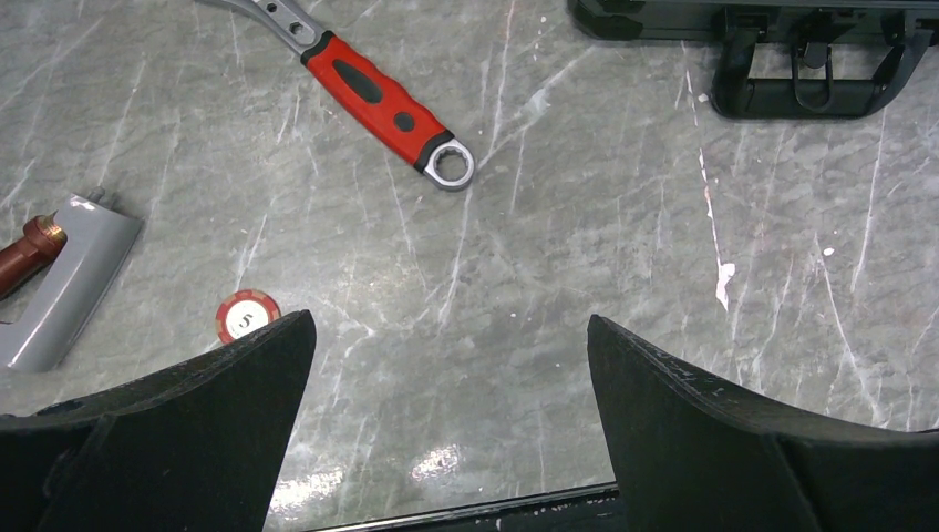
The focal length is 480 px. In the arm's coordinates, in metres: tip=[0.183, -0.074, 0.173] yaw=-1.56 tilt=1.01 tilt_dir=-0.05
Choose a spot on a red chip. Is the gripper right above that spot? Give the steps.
Red chip: pixel (249, 310)
Spot straight below the gripper: (431, 324)
Error right in the picture ≈ -0.116 m
Error up in the picture ≈ 0.006 m
Picture right, in the arm's axes = (cos(yaw), sin(yaw)) = (cos(-1.56), sin(-1.56)) = (0.011, -1.000)
Picture up, in the arm's axes = (-sin(yaw), cos(yaw)) = (1.000, 0.011)
Move = error right × picture right + error up × picture up = -0.116 × (0.011, -1.000) + 0.006 × (1.000, 0.011) = (0.005, 0.116) m
New position = tip + move = (0.183, -0.074) + (0.005, 0.116) = (0.188, 0.042) m
Length of the move = √(0.005² + 0.116²) = 0.116 m
Lined up (within 0.02 m)? 0.116 ≥ 0.02, so no
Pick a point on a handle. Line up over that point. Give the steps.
Handle: pixel (30, 254)
Spot straight below the gripper: (431, 324)
Error right in the picture ≈ -0.236 m
Error up in the picture ≈ 0.037 m
Picture right, in the arm's axes = (cos(yaw), sin(yaw)) = (cos(-1.56), sin(-1.56)) = (0.011, -1.000)
Picture up, in the arm's axes = (-sin(yaw), cos(yaw)) = (1.000, 0.011)
Move = error right × picture right + error up × picture up = -0.236 × (0.011, -1.000) + 0.037 × (1.000, 0.011) = (0.034, 0.236) m
New position = tip + move = (0.183, -0.074) + (0.034, 0.236) = (0.217, 0.162) m
Length of the move = √(0.034² + 0.236²) = 0.238 m
Already lined up (within 0.02 m)? 0.238 ≥ 0.02, so no
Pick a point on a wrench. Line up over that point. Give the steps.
Wrench: pixel (373, 96)
Spot straight below the gripper: (431, 324)
Error right in the picture ≈ -0.041 m
Error up in the picture ≈ 0.144 m
Picture right, in the arm's axes = (cos(yaw), sin(yaw)) = (cos(-1.56), sin(-1.56)) = (0.011, -1.000)
Picture up, in the arm's axes = (-sin(yaw), cos(yaw)) = (1.000, 0.011)
Move = error right × picture right + error up × picture up = -0.041 × (0.011, -1.000) + 0.144 × (1.000, 0.011) = (0.144, 0.043) m
New position = tip + move = (0.183, -0.074) + (0.144, 0.043) = (0.327, -0.031) m
Length of the move = √(0.144² + 0.043²) = 0.150 m
Already lined up (within 0.02 m)? 0.150 ≥ 0.02, so no
